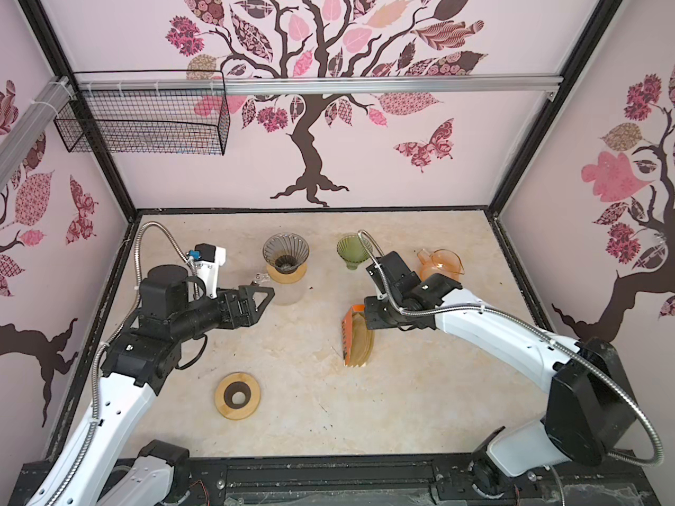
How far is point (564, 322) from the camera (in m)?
0.989
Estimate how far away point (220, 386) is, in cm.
86.0
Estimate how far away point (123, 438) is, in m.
0.472
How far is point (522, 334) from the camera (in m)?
0.500
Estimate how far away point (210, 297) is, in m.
0.642
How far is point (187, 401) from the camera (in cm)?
85.9
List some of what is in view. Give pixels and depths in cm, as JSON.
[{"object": "black base rail", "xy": [268, 484], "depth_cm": 76.2}, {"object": "black wire basket", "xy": [108, 111], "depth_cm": 95.9}, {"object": "green glass dripper", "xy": [354, 249], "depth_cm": 106.8}]
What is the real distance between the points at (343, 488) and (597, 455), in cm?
46.6
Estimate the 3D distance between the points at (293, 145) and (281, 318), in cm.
49.4
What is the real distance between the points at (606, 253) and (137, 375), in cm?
95.9
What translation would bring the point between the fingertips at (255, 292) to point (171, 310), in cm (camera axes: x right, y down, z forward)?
-10.1, 0.5, -17.6
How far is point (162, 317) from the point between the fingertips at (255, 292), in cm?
21.9
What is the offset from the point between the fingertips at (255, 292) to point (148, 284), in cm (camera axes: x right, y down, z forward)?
-12.7, -3.5, -19.6
